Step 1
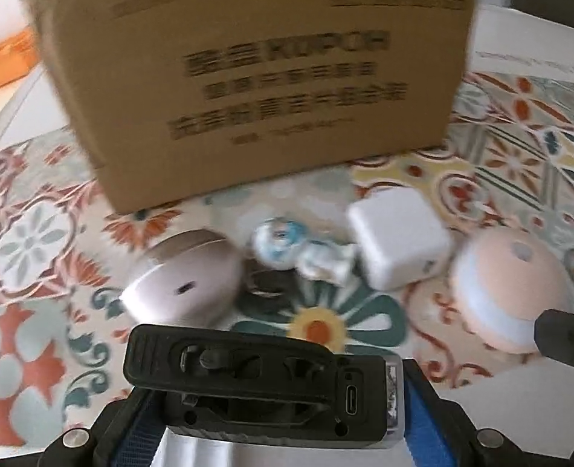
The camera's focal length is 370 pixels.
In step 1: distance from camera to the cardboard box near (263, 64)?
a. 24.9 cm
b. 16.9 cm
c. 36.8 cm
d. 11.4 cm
b
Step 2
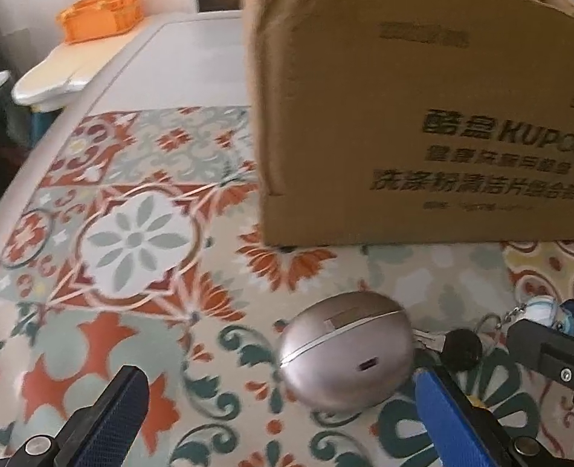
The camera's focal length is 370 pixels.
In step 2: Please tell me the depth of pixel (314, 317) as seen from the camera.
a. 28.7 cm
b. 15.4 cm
b
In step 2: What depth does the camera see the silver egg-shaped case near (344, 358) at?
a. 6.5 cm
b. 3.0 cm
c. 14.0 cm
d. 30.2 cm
c
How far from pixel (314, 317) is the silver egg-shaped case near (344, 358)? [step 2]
2.2 cm.
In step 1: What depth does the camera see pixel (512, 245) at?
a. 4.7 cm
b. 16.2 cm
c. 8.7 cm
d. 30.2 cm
b
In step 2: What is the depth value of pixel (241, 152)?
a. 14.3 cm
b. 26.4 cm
b
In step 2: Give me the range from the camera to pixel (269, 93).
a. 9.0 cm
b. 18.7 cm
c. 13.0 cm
c
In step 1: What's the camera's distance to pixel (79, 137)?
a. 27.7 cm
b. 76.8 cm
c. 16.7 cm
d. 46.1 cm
c
